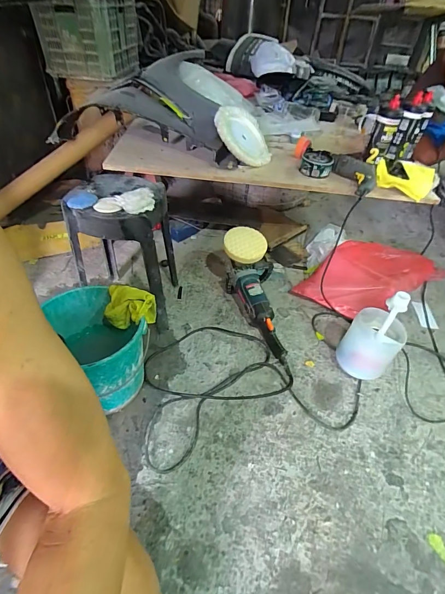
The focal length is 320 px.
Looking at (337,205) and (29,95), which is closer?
(29,95)

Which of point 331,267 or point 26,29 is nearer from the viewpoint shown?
point 331,267

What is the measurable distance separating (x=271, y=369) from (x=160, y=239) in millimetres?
810

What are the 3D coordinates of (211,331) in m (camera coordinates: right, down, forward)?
(-0.037, 0.119, 1.103)

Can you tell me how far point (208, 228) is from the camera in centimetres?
157.0

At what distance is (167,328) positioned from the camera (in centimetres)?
109.6

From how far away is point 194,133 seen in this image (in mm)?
1154

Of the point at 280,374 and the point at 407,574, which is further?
the point at 280,374

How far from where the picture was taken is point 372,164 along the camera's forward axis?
118.8cm

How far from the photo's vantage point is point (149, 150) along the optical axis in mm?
1218

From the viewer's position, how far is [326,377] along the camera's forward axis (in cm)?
99.7

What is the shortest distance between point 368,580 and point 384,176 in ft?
3.816

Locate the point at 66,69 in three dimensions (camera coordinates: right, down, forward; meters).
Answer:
(-0.747, -1.091, 1.542)

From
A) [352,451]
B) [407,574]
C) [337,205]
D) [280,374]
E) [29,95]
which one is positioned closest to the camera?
[407,574]

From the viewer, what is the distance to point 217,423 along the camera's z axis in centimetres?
88.0

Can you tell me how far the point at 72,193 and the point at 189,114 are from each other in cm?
58.1

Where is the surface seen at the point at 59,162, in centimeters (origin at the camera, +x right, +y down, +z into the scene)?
(-73.9, -60.8, 145.4)

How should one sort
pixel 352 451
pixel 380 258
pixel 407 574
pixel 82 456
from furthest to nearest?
pixel 380 258 > pixel 352 451 > pixel 407 574 > pixel 82 456

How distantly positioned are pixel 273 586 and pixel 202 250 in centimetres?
115.6

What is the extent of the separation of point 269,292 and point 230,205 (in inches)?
25.55

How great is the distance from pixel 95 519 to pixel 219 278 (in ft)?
3.578

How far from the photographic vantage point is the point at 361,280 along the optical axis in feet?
3.866

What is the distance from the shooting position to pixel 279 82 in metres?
1.818
